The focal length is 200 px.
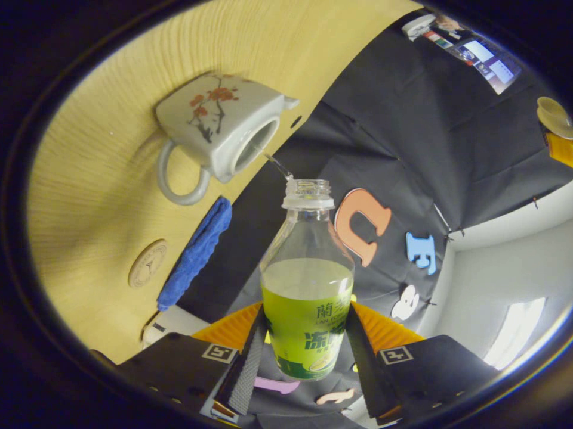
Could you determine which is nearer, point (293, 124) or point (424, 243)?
point (293, 124)

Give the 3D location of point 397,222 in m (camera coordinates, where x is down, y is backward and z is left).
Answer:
(0.048, -0.936, -0.608)

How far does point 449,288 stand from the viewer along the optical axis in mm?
1585

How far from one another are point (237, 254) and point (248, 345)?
22.59 inches

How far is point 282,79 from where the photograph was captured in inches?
10.97

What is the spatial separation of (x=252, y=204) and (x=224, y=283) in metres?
0.331

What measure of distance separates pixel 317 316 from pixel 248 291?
1.910ft

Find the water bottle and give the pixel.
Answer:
(307, 286)

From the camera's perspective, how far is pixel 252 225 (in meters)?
0.666

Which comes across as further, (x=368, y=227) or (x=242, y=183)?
(x=368, y=227)

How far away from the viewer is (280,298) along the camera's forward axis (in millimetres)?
101

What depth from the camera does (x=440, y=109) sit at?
55.9 centimetres

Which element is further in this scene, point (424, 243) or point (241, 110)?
point (424, 243)

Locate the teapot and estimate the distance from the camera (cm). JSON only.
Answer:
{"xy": [219, 134], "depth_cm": 9.0}

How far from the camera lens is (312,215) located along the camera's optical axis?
11.3cm

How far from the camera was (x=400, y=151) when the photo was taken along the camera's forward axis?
0.869 meters

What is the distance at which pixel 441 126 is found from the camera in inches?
23.53

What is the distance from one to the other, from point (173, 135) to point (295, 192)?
9.0cm

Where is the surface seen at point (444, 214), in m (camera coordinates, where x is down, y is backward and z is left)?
(-0.007, -1.114, -1.214)
